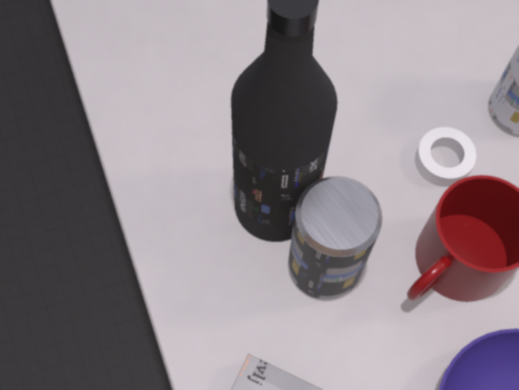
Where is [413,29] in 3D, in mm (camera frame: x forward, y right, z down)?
(803, 159, -170)

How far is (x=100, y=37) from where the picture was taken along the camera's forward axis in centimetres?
79.3

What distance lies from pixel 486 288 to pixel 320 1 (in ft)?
1.15

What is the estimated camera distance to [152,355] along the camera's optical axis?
4.688 ft

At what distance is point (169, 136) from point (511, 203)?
319mm

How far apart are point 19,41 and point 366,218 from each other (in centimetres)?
131.5

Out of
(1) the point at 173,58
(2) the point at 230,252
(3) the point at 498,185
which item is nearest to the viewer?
(3) the point at 498,185

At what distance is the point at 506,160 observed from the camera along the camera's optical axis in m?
0.74

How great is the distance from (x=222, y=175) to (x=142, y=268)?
115mm

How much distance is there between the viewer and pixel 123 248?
1512 mm

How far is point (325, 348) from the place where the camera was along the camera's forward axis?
2.192ft

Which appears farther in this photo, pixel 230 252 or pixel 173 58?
pixel 173 58

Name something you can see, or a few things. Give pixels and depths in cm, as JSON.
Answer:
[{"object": "can", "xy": [332, 236], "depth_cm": 57.9}]

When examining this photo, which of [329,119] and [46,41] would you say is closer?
[329,119]

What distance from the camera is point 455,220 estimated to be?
713 mm

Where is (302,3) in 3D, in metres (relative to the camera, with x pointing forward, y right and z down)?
(0.445, 0.025, -0.109)

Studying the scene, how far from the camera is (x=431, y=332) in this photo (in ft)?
2.21

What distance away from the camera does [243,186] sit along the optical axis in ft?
2.05
